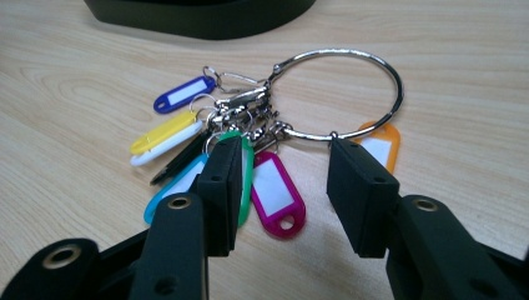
If the screen darkens row by row starting at the top, which of the blue tag at x=177, y=98 or the magenta tag at x=276, y=198 goes dark first?
A. the blue tag B. the magenta tag
A.

Is a rightward move in the image the correct choice for getting from the magenta tag at x=276, y=198 to the yellow tag at x=164, y=131?
A. no B. yes
A.

Is pulling the yellow tag at x=164, y=131 to the right in the photo a way to move it away from the magenta tag at x=276, y=198?
A. yes B. no
B.

Reading the image from its top edge downward, does the yellow tag at x=164, y=131 come before the magenta tag at x=276, y=198?
A. no B. yes
B.

